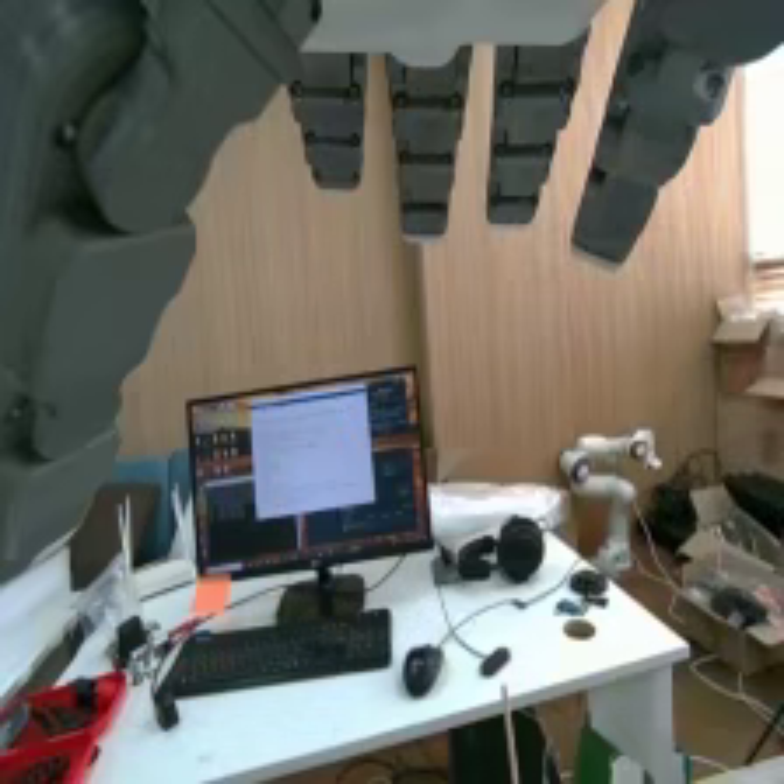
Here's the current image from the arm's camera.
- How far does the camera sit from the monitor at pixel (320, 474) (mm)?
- Seen from the camera, the monitor at pixel (320, 474) lies at a depth of 1092 mm.
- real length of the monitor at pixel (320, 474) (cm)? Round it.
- Based on the photo, the length of the monitor at pixel (320, 474) is estimated at 53 cm.
